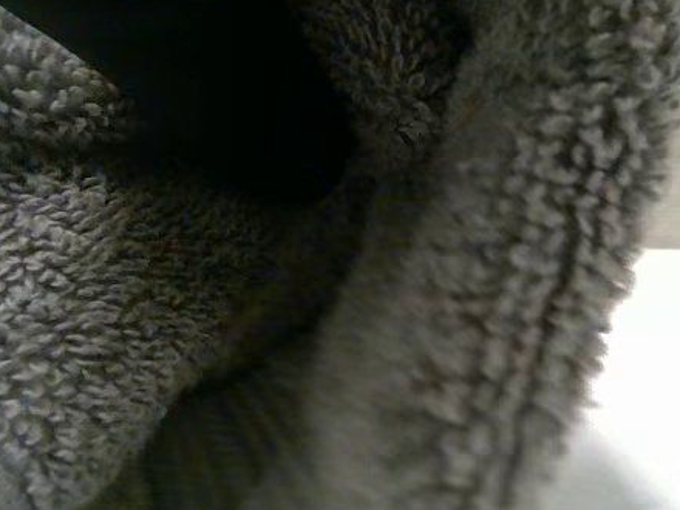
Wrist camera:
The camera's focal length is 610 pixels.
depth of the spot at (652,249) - 52 centimetres
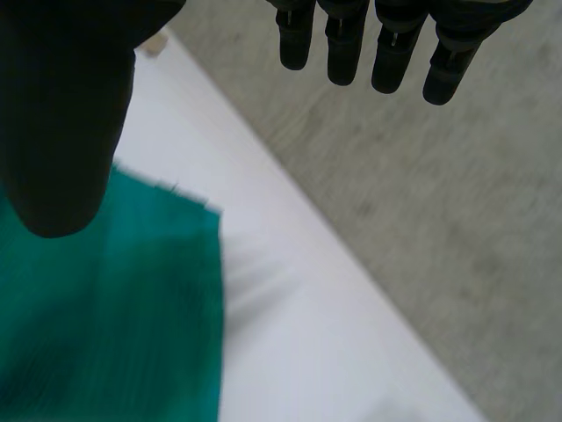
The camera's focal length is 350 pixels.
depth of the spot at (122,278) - 25 centimetres
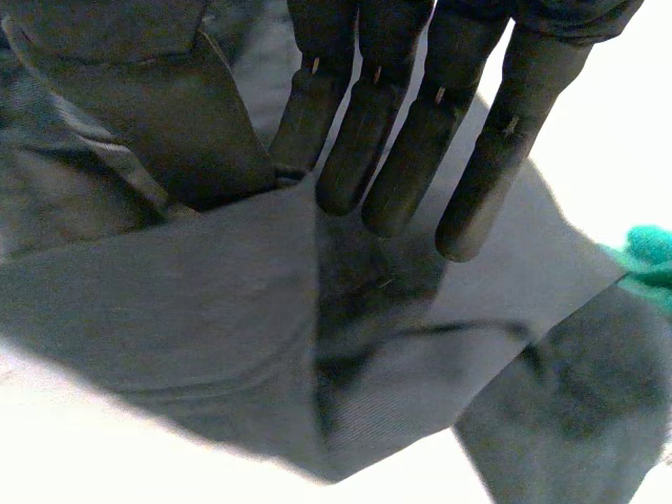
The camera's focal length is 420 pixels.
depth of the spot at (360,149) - 13 centimetres
